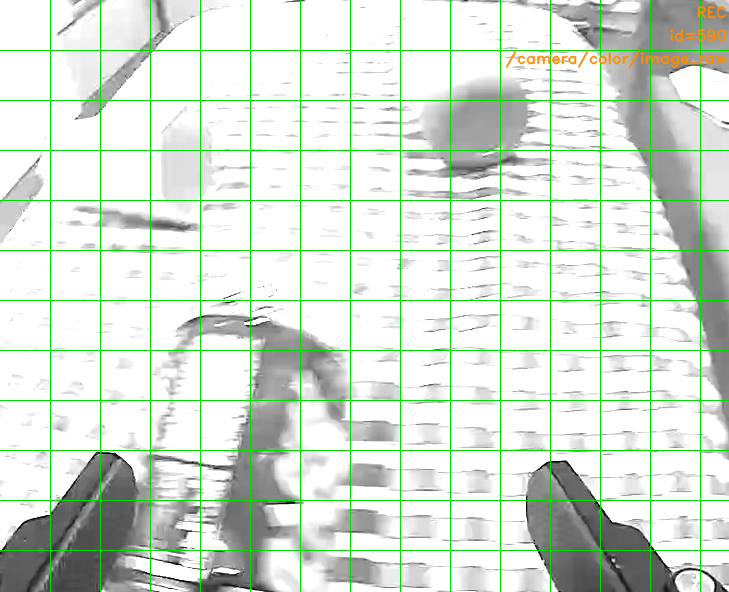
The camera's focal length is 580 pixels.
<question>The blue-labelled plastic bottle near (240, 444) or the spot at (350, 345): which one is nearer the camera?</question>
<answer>When the blue-labelled plastic bottle near (240, 444) and the spot at (350, 345) are compared by distance to the camera, the closer is the blue-labelled plastic bottle near (240, 444).</answer>
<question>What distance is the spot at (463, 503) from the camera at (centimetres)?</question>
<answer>The camera's distance to the spot at (463, 503) comes out to 20.4 cm.</answer>
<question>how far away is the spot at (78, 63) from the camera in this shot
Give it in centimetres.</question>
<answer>From the look of it, the spot at (78, 63) is 152.2 cm from the camera.</answer>
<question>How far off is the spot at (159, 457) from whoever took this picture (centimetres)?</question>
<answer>In this image, the depth of the spot at (159, 457) is roughly 15.1 cm.</answer>
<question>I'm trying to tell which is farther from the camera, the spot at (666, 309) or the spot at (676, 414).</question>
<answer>Between the spot at (666, 309) and the spot at (676, 414), the more distant from the lens is the spot at (666, 309).</answer>
